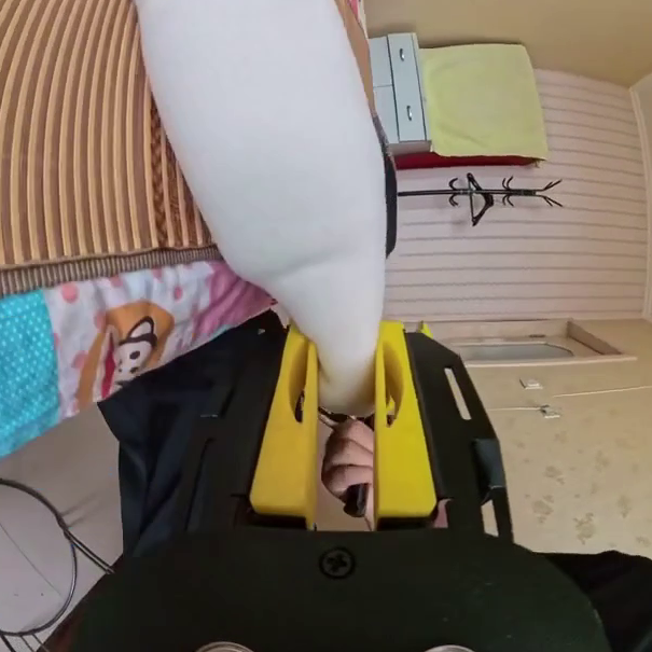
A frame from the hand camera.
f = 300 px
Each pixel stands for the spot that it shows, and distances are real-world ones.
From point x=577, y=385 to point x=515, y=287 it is 4.3 feet.
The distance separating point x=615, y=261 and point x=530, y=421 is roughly 7.0 feet.
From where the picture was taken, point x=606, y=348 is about 5.3 feet away.
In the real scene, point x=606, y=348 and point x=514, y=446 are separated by 4.9 feet, point to point.
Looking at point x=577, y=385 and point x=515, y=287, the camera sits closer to point x=577, y=385.
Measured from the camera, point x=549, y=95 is 5.6 feet away.
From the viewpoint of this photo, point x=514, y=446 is 3.2 feet away.
